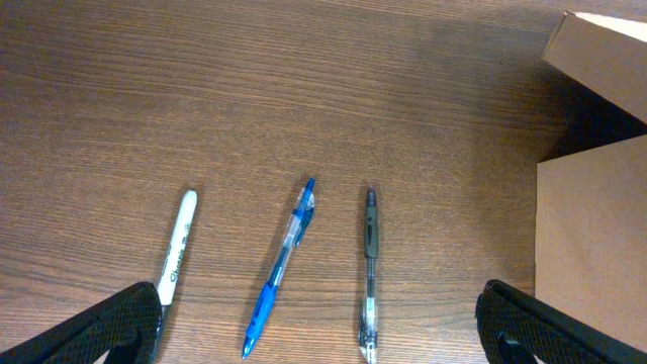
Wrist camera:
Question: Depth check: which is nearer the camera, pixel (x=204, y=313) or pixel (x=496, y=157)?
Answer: Pixel (x=204, y=313).

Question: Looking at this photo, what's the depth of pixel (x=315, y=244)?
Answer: 26.6cm.

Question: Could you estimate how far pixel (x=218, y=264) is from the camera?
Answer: 25.7cm.

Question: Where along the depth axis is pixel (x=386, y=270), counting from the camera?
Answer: 26.7cm.

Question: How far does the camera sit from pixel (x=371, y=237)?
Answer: 26.5cm.

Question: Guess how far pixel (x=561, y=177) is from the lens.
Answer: 26.3cm.

